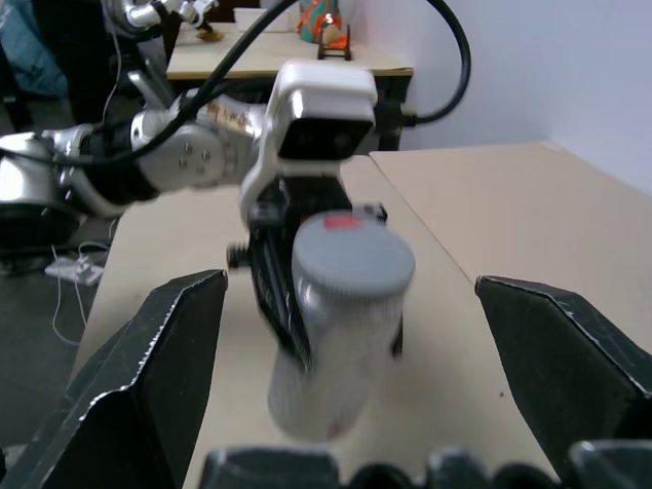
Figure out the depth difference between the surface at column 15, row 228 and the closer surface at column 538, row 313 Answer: Roughly 17.5 cm farther from the camera.
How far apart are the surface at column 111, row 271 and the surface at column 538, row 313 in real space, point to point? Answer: Just about 43.3 cm.
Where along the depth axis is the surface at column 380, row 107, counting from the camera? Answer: Its depth is about 20.3 cm.
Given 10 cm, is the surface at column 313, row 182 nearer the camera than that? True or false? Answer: False.
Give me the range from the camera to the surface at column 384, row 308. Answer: 14.5 cm from the camera.
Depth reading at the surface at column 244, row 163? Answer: It's 27.0 cm away.
